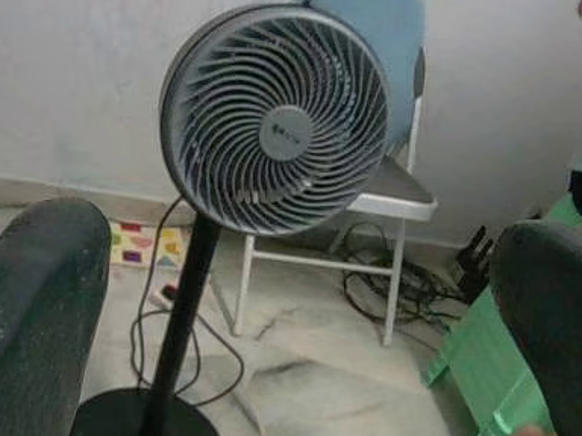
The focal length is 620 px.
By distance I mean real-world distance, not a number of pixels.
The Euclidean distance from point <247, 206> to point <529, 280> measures 0.600 m.
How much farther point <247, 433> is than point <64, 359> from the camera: 1.070 m.
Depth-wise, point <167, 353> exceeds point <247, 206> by 0.218 m.
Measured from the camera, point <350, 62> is 0.664 m away.
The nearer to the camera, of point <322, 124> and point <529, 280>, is point <529, 280>.
